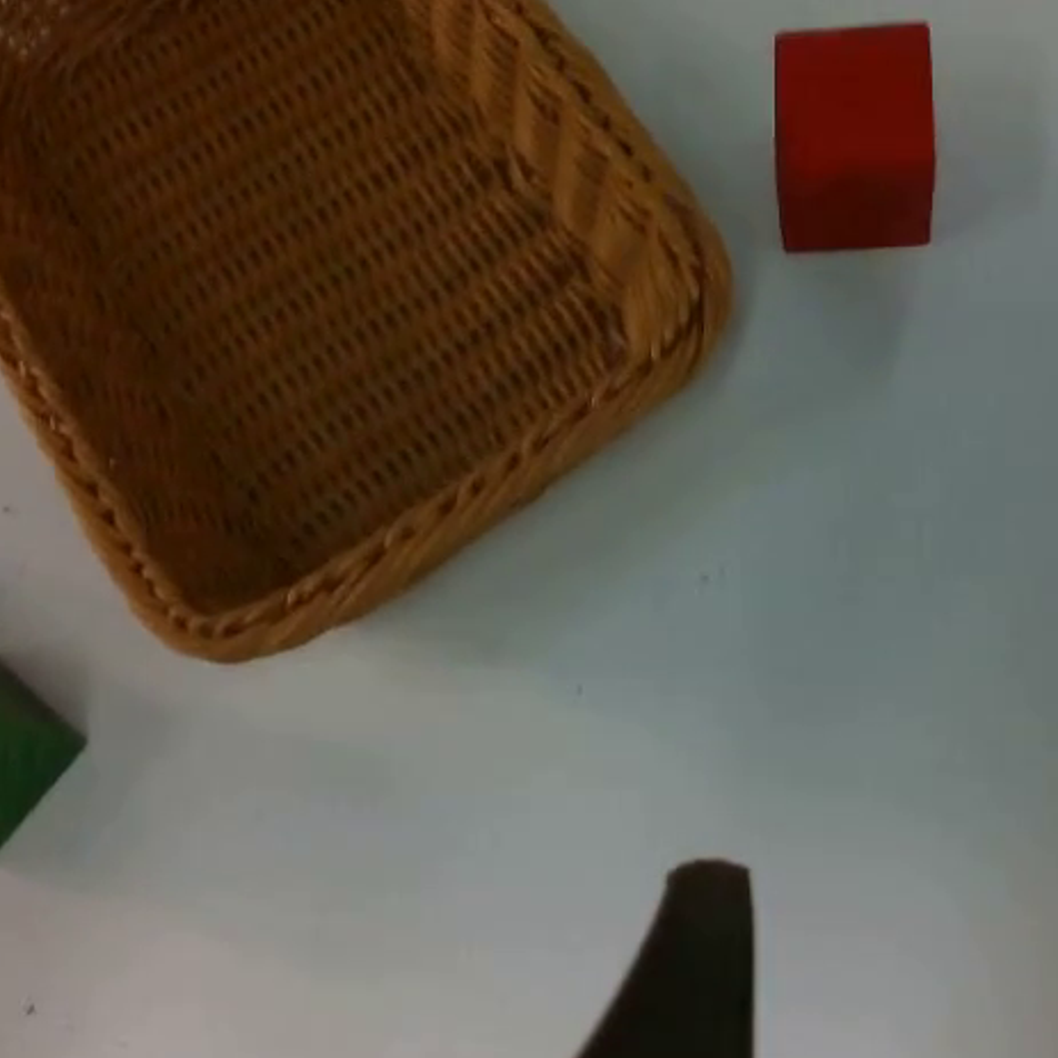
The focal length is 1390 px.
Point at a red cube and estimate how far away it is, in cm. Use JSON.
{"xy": [853, 87], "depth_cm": 42.4}
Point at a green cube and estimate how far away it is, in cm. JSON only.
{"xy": [30, 746], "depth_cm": 43.1}
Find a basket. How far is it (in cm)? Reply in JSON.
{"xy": [343, 263], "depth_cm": 47.5}
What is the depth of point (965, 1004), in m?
0.39
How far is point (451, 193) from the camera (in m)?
0.48
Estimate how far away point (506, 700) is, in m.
0.43
